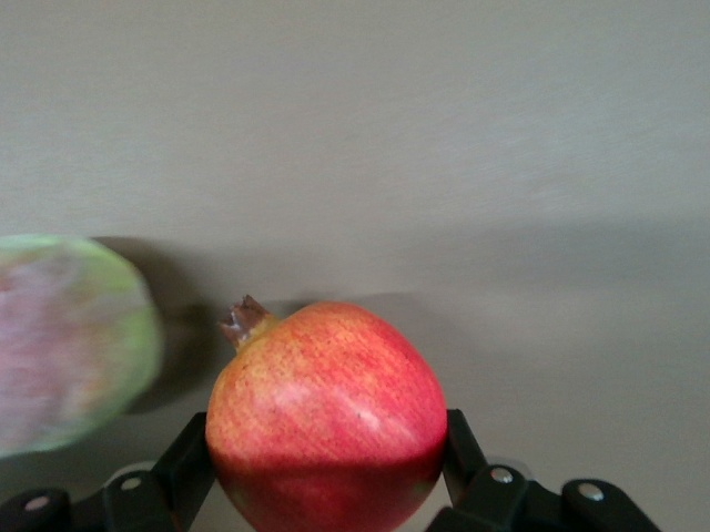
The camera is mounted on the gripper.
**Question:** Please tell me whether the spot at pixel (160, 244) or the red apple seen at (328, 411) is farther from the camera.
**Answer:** spot at pixel (160, 244)

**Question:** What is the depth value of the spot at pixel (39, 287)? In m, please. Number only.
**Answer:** 0.133

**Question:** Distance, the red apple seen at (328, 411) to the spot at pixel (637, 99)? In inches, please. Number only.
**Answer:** 7.3

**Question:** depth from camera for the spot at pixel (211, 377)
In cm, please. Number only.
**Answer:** 18.9

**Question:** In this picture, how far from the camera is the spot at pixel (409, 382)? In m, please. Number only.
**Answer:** 0.129

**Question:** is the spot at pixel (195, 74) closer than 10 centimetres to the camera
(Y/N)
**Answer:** N.

